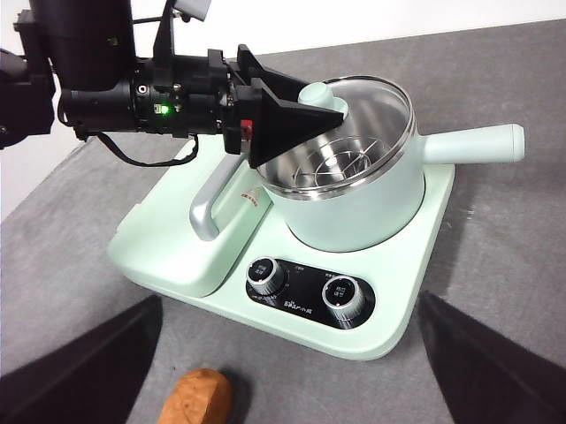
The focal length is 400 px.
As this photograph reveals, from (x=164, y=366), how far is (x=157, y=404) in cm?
4.0

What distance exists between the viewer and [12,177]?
1001 mm

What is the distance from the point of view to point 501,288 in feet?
1.200

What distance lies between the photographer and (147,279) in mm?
445

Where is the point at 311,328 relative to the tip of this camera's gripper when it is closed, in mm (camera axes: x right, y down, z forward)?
(18, 73, 224)

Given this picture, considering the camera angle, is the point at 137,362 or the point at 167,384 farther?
the point at 167,384

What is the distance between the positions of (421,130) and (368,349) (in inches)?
13.01

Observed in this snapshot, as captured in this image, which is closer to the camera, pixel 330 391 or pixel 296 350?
pixel 330 391

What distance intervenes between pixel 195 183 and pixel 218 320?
168mm

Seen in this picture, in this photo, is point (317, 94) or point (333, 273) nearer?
point (317, 94)

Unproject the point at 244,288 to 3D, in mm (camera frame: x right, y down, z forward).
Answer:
(-46, 79, 403)

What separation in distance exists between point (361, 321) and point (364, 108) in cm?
20.0

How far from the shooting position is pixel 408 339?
0.367m

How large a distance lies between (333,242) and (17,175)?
3.162ft

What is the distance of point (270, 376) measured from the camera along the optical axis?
393 mm

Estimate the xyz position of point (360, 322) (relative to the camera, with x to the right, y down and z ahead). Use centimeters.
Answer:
(5.9, 9.4, 33.3)

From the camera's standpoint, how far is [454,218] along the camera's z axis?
0.432 meters

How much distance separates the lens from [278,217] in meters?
0.451

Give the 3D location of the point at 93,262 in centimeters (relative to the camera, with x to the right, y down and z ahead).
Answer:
(-30.1, 8.0, 61.3)

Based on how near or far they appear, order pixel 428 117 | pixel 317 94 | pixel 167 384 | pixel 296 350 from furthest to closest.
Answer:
pixel 428 117 > pixel 167 384 > pixel 296 350 > pixel 317 94

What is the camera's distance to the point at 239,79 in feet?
1.029

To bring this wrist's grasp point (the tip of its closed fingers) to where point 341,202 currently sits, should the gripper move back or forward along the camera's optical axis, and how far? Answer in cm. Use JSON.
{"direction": "forward", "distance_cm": 21.1}

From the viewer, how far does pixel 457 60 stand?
0.609 meters

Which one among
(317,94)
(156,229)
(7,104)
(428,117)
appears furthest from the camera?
(428,117)

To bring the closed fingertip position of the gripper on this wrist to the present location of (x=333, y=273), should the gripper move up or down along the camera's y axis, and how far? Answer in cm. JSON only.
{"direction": "down", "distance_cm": 2.9}

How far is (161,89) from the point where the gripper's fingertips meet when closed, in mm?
224

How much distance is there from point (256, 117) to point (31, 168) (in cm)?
95.1
